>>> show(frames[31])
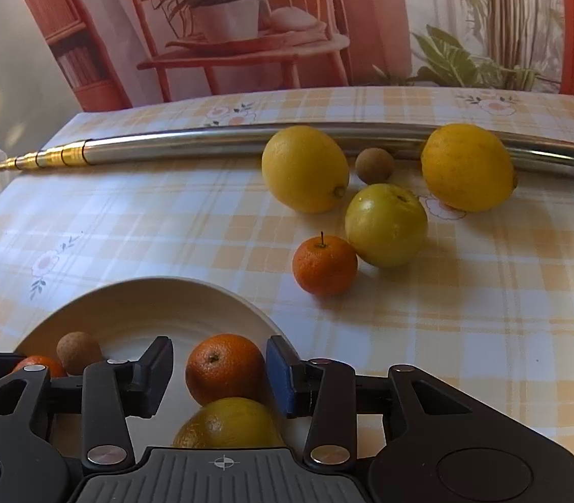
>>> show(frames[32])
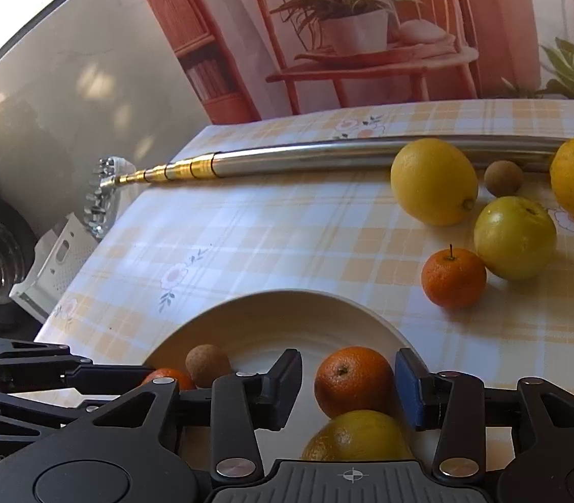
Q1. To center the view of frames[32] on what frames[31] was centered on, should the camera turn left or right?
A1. right

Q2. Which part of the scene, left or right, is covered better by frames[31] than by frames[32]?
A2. right

